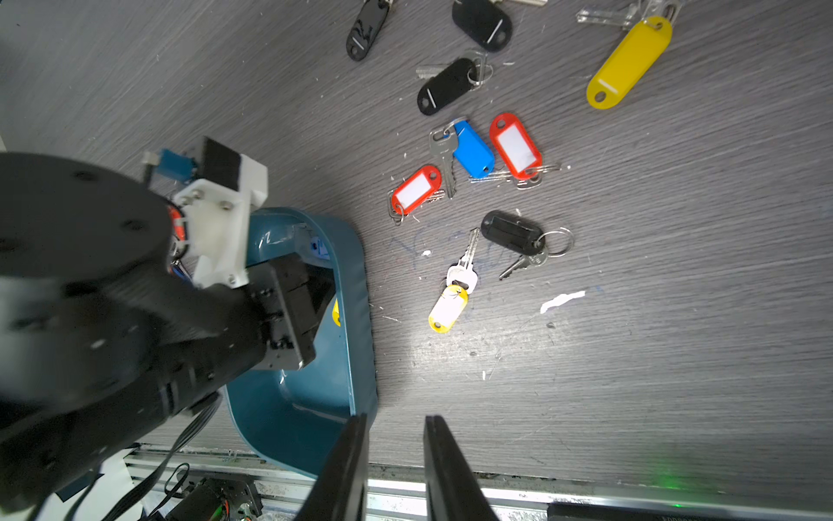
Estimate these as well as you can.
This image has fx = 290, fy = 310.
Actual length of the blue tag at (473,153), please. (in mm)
around 37 millimeters
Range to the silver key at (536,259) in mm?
around 226 millimeters
